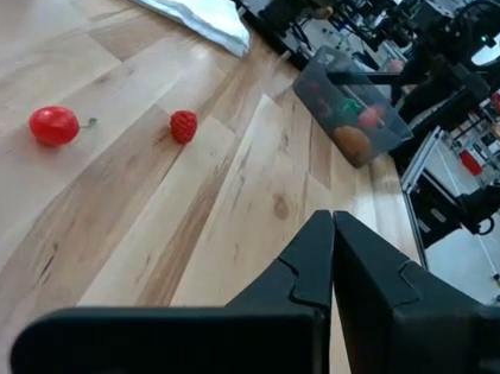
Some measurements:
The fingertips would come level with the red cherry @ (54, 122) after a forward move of 0.125m.
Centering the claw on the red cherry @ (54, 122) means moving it 0.159m left and 0.000m up.
